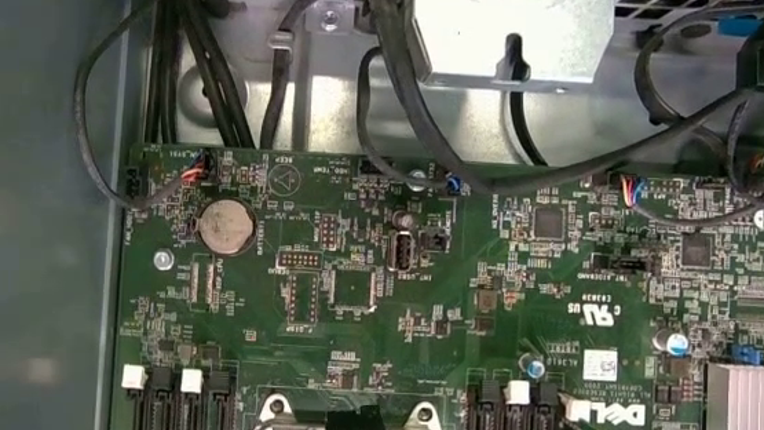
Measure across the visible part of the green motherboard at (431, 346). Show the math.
Physical size ~ 23.9 cm
Endpoints: (117, 333), (758, 360)
Size in the image = sqrt((758 - 117)**2 + (360 - 333)**2) = 642 px
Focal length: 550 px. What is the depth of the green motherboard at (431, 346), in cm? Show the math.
Distance from the camera = focal length * physical size / size in the image = 550 * 23.9 / 642 = 20.5 cm
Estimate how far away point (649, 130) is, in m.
0.225
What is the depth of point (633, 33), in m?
0.228
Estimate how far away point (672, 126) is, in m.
0.195
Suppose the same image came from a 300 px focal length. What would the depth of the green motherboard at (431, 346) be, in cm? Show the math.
Distance from the camera = focal length * physical size / size in the image = 300 * 23.9 / 642 = 11.2 cm
